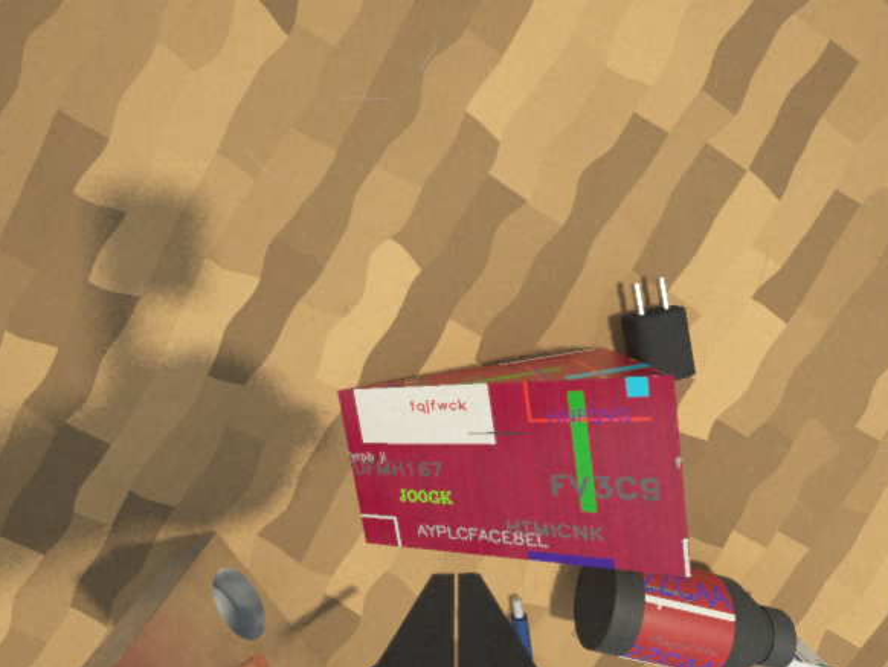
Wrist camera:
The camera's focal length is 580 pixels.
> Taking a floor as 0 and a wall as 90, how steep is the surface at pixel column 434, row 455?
31 degrees.
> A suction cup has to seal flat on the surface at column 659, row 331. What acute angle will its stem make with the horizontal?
90 degrees.
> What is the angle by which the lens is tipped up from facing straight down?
7 degrees.
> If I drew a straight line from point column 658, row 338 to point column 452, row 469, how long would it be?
117 millimetres.
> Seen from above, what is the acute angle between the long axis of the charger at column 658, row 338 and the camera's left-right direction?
77 degrees.
